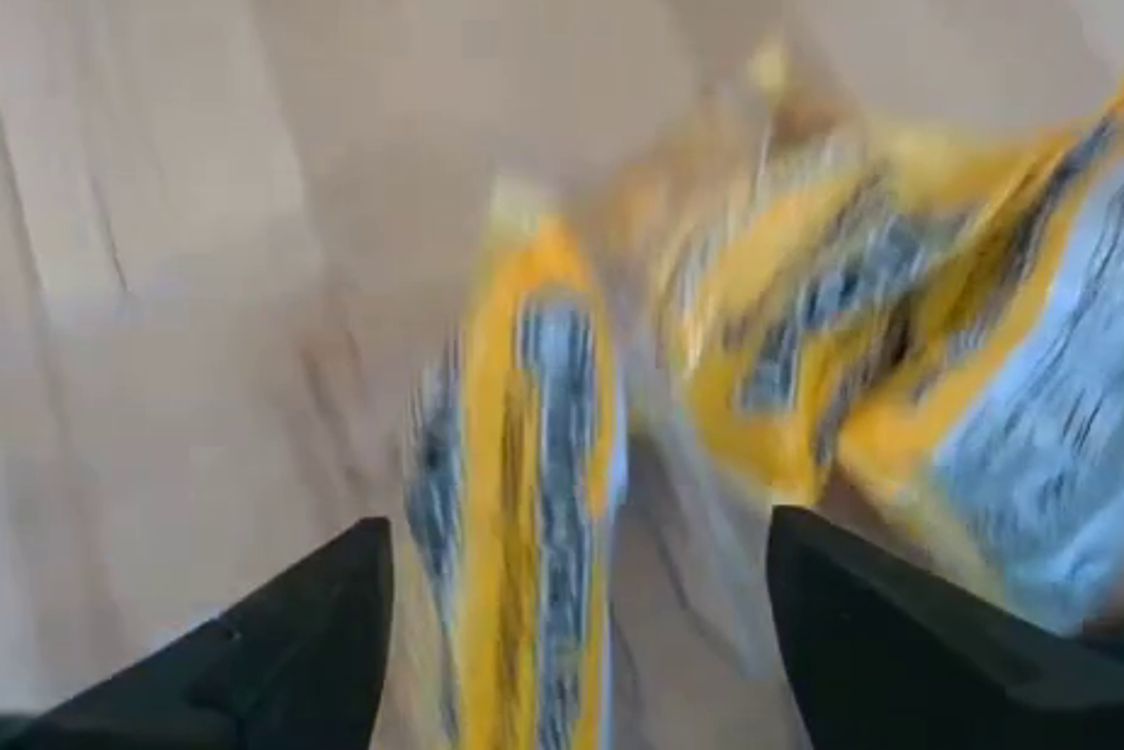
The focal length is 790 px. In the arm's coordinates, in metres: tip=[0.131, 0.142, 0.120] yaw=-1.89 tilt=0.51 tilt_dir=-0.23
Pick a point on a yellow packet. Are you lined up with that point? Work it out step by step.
Yellow packet: pixel (520, 564)
Where the gripper would land: (564, 547)
Error right in the picture ~ -0.008 m
Error up in the picture ~ -0.004 m
Picture right, in the arm's axes = (cos(yaw), sin(yaw)) = (cos(-1.89), sin(-1.89)) = (-0.314, -0.949)
Picture up, in the arm's axes = (-sin(yaw), cos(yaw)) = (0.949, -0.314)
Move = error right * picture right + error up * picture up = -0.008 * (-0.314, -0.949) + (-0.004) * (0.949, -0.314) = (-0.001, 0.009) m
Goal = tip + move = (0.131, 0.142) + (-0.001, 0.009) = (0.130, 0.151) m
Distance to move = sqrt((-0.001)**2 + 0.009**2) = 0.009 m
Lined up (within 0.02 m)? 0.009 < 0.02, so yes
